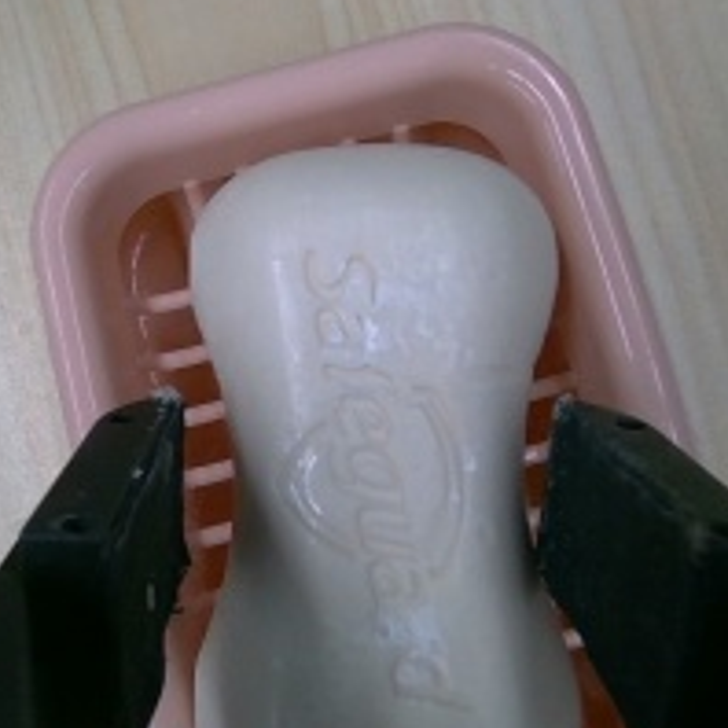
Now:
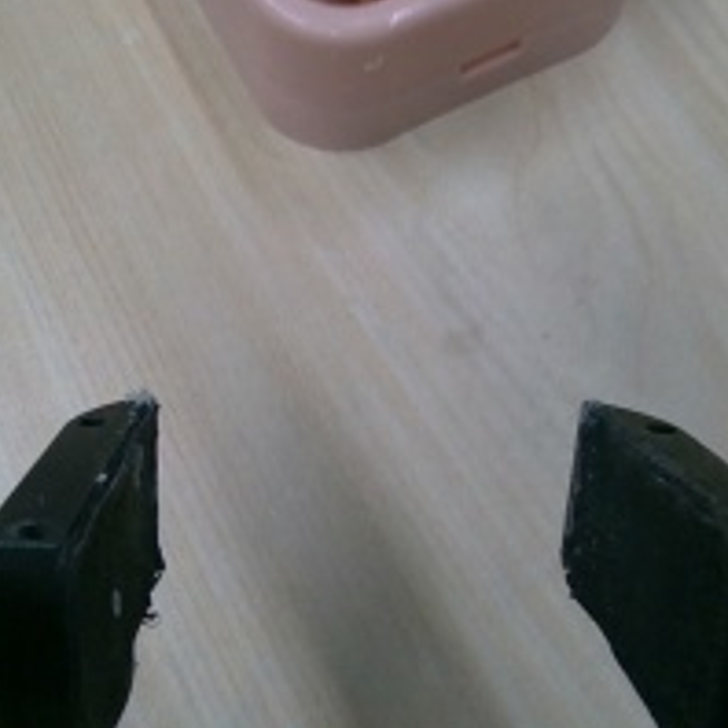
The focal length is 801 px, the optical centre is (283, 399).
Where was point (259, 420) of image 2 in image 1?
out of view
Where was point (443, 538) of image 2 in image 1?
out of view
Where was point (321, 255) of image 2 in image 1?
out of view
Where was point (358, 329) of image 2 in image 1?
out of view
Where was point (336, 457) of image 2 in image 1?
out of view
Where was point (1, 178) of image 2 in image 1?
out of view
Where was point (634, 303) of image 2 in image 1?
out of view
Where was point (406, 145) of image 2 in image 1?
out of view
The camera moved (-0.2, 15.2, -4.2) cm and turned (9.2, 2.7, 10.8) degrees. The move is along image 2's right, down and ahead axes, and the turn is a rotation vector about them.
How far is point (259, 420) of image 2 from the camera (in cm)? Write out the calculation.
In image 1: out of view, so can't triangulate
Depth by eye: about 15.5 cm
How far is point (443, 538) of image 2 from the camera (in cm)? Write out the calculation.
In image 1: out of view, so can't triangulate
Depth by eye: about 14.9 cm
